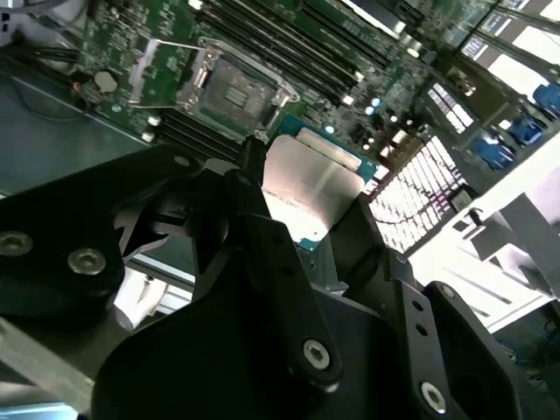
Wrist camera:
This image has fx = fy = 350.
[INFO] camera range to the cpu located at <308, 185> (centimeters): 15.5
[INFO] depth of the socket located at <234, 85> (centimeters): 32.3
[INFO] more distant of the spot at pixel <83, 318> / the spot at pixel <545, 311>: spot at pixel <545, 311>
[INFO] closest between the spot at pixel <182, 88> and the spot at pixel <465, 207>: spot at pixel <465, 207>
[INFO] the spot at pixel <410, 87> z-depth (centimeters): 31.6
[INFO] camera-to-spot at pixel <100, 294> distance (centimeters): 6.1
